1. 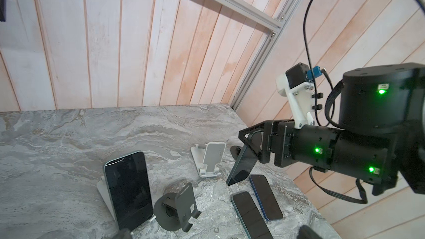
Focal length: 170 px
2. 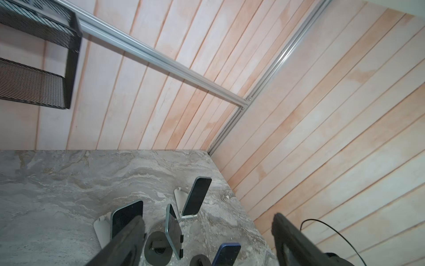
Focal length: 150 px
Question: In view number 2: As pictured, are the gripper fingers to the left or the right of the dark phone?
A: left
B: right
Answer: B

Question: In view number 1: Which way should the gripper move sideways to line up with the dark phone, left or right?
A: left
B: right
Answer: A

